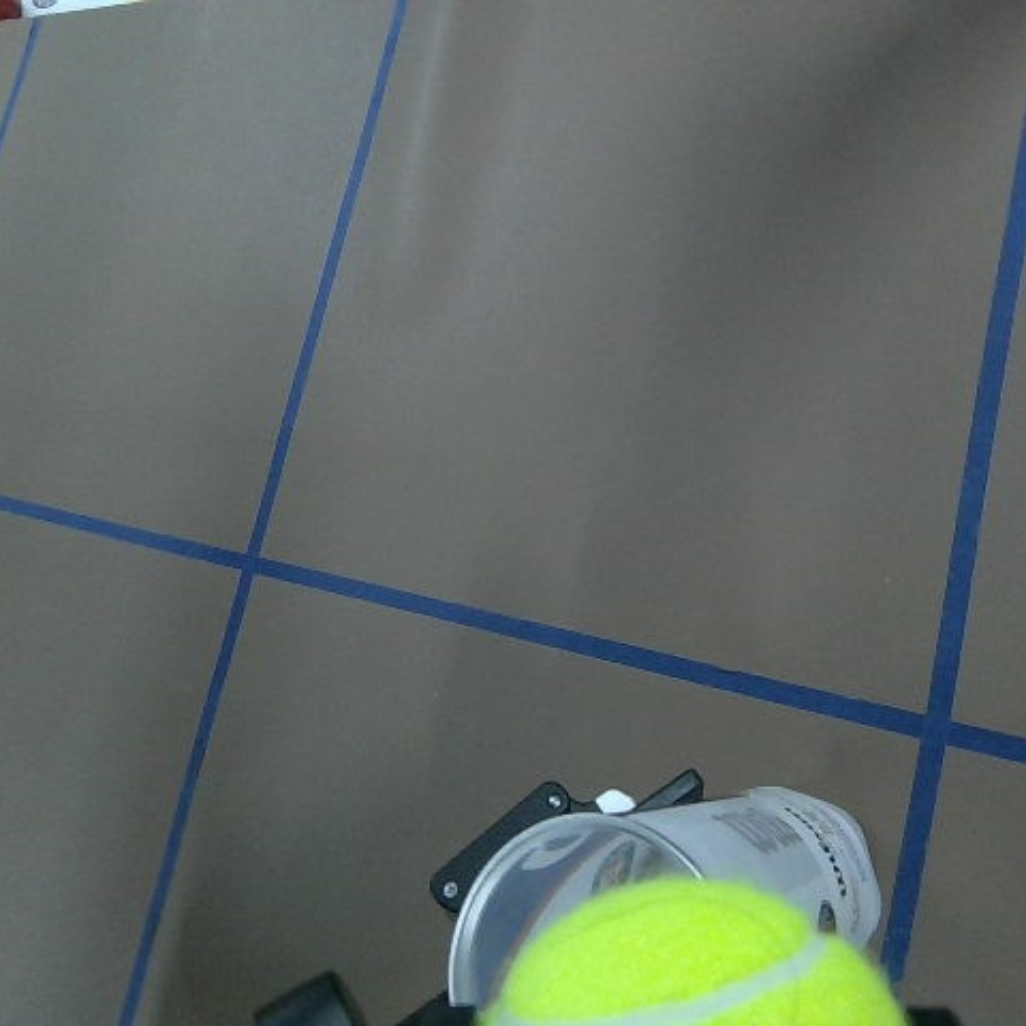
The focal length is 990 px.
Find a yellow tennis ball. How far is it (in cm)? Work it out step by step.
Position in the image: (659, 952)
Edge pixels: (522, 952), (860, 952)
Span in the image = 860 − 522 = 338 px
Physical span ≈ 5.4 cm
Depth = focal length × physical span / span in the image = 990 × 5.4 / 338 = 15.8 cm
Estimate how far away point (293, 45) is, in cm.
67.6
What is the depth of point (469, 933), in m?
0.255
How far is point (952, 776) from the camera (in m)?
0.405
